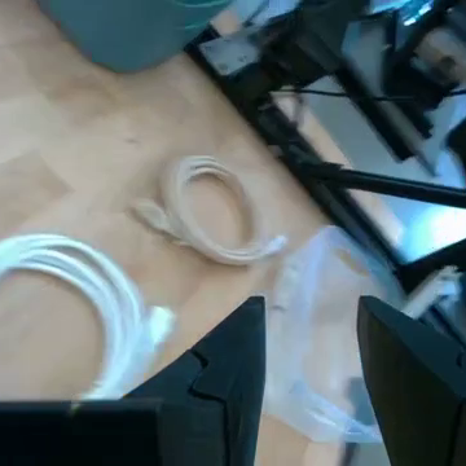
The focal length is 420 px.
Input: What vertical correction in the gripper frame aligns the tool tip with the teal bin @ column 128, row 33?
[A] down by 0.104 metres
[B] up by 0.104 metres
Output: B
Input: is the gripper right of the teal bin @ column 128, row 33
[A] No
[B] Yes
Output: B
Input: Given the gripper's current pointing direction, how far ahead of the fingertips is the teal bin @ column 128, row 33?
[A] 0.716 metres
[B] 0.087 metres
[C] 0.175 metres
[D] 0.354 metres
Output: D
